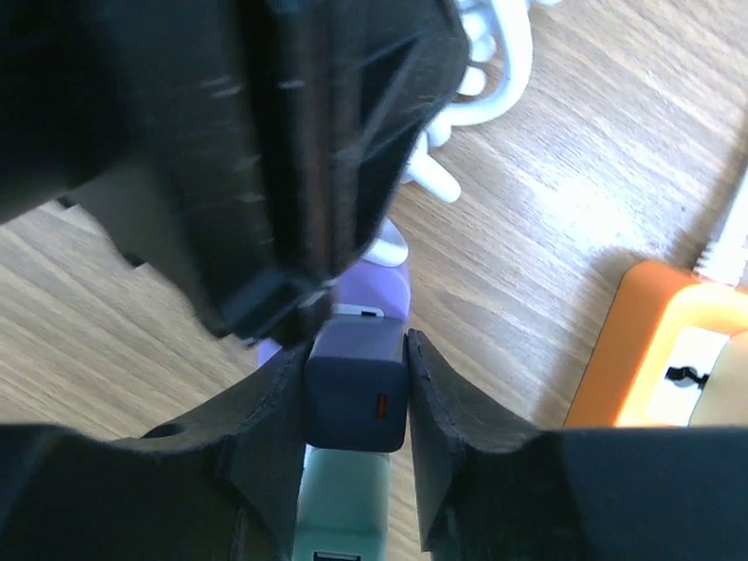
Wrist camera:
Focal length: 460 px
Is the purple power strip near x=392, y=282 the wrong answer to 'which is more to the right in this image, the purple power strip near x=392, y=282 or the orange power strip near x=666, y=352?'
yes
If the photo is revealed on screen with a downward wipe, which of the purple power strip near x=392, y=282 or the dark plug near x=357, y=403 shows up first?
the purple power strip
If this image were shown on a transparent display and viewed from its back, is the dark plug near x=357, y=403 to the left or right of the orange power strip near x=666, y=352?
right
